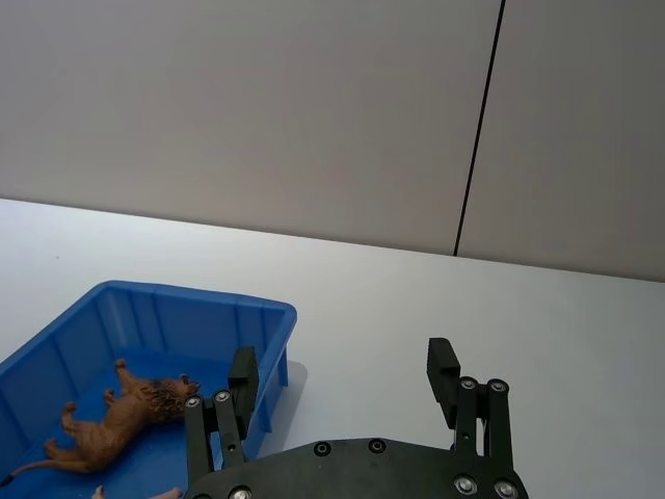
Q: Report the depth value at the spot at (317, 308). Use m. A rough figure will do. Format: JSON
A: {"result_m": 0.44}
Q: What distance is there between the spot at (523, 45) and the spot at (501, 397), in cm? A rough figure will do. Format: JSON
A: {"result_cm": 42}
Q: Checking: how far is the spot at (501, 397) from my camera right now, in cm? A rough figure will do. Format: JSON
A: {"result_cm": 14}
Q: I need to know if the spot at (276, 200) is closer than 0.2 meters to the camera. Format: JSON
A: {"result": false}
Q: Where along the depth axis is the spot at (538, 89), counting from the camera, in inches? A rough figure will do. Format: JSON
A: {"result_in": 17}
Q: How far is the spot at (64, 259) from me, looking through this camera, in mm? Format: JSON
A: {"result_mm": 512}
